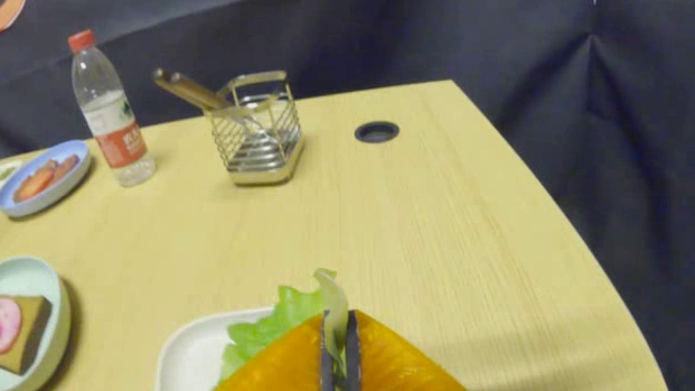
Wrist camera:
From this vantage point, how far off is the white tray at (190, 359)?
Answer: Around 21.4 centimetres
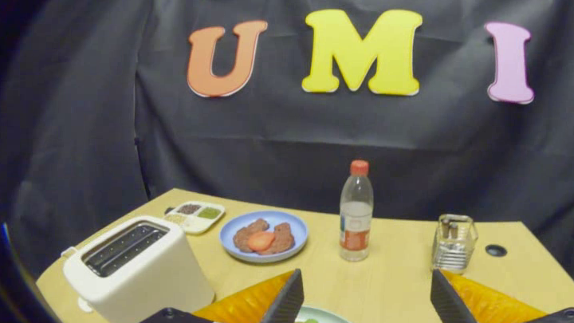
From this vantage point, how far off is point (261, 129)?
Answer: Around 85.7 centimetres
